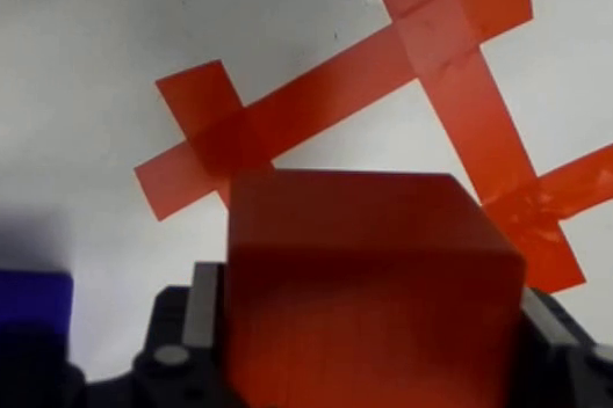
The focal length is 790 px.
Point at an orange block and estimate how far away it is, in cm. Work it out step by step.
Position in the image: (375, 267)
Endpoints: (228, 324), (513, 335)
Size in the image = √((513 - 228)² + (335 - 324)²) = 285 px
Actual size ≈ 5.0 cm
Depth = focal length × actual size / size in the image = 790 × 5.0 / 285 = 13.9 cm
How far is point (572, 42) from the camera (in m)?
0.22
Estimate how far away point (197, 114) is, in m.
0.22
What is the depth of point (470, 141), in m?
0.23
